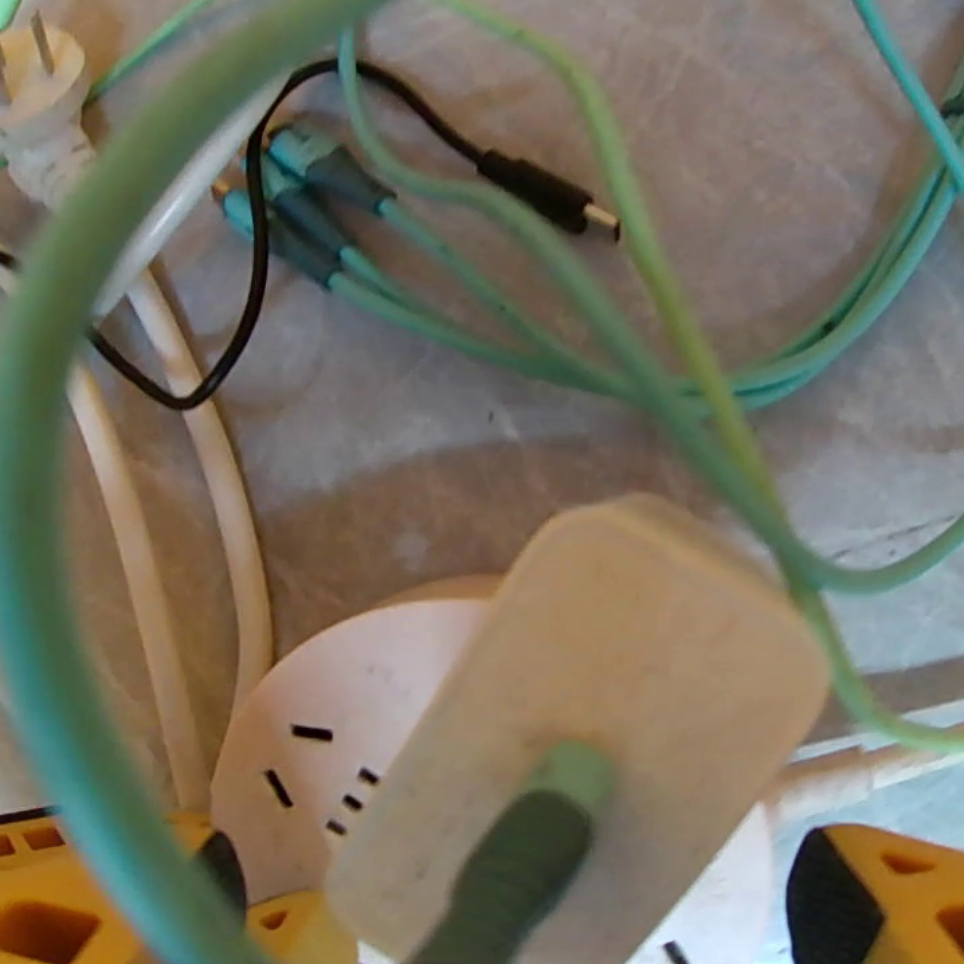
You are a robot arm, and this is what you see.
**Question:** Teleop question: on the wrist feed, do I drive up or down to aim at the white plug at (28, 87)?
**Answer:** Up

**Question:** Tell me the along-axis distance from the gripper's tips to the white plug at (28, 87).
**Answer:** 122 mm

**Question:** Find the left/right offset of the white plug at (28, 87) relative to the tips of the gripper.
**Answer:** Left by 104 mm

